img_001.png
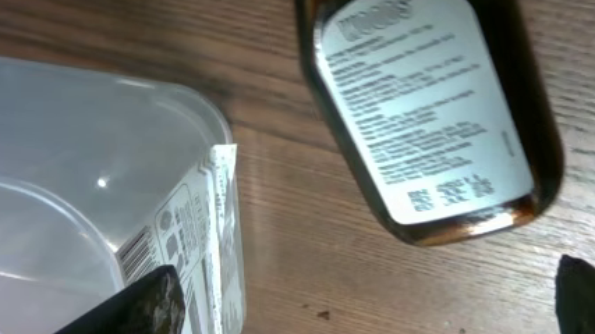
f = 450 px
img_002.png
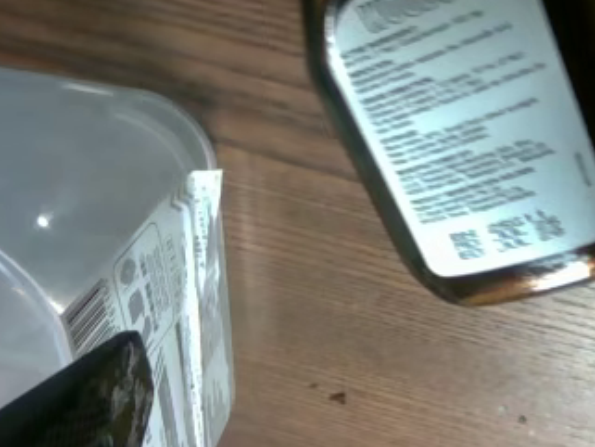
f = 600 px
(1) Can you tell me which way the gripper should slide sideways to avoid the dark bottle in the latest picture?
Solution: left
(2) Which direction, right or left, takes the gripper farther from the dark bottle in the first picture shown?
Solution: left
